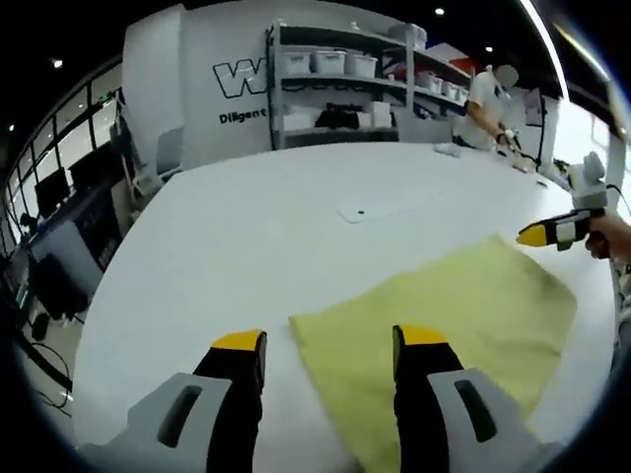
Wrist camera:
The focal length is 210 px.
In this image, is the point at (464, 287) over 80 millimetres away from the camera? Yes.
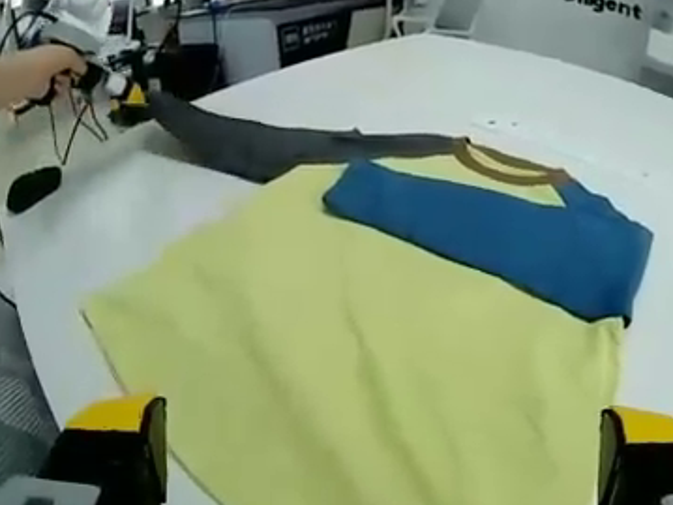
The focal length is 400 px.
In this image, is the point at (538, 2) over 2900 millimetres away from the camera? No.
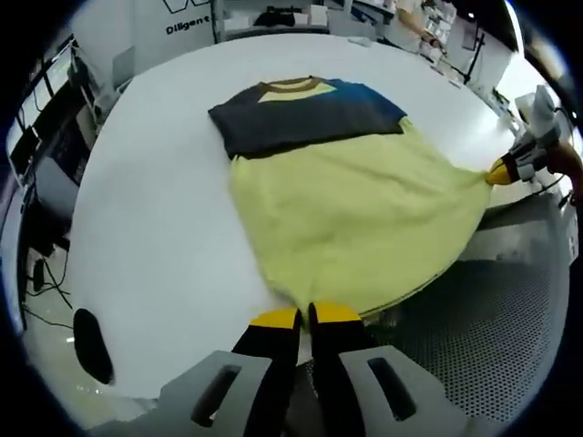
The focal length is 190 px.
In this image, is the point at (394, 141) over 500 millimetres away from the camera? No.
